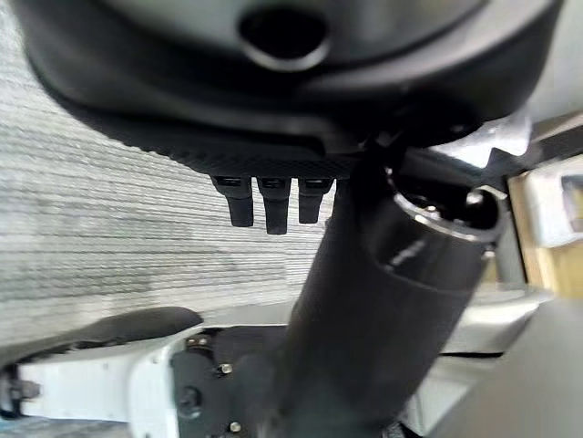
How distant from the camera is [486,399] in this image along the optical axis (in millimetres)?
92

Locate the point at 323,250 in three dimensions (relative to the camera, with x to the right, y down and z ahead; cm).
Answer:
(0.5, 0.5, 7.2)

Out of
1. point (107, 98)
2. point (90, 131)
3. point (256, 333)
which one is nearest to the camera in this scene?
point (107, 98)

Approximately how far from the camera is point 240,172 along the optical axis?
8.0 cm

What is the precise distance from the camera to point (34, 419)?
0.172m

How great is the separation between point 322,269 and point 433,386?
0.097 m

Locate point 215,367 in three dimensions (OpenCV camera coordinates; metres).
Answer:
(-0.039, 0.059, 0.120)

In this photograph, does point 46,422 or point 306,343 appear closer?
point 306,343

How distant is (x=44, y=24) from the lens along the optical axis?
4.3 cm

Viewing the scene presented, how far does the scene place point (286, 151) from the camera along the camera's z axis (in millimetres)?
66

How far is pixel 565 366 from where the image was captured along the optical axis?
0.088 m

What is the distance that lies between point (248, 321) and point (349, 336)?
0.248 ft

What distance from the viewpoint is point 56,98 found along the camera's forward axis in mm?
56

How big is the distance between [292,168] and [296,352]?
0.054 m

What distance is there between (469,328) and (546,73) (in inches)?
26.68

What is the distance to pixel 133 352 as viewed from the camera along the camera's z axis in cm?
14.8

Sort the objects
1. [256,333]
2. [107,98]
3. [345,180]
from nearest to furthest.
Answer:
[107,98]
[345,180]
[256,333]

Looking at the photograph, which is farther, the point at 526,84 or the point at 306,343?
the point at 306,343

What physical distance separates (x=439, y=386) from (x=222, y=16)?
5.90 inches

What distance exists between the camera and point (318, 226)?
1.458ft

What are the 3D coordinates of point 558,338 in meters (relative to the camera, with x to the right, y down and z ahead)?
(0.090, 0.038, 0.097)
